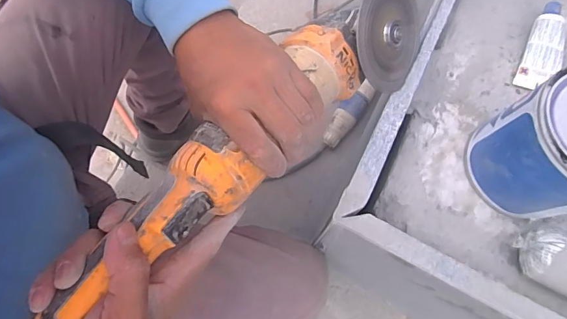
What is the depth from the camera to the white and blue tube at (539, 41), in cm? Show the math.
Edge pixels: (559, 3), (527, 90)
Real span parallel to the image plane ≈ 10.2 cm
Span in pixels = √((559 − 527)² + (90 − 3)²) = 93 px
Focal length ≈ 390 px
Depth = focal length × real span ÷ span in pixels = 390 × 10.2 ÷ 93 = 42.8 cm
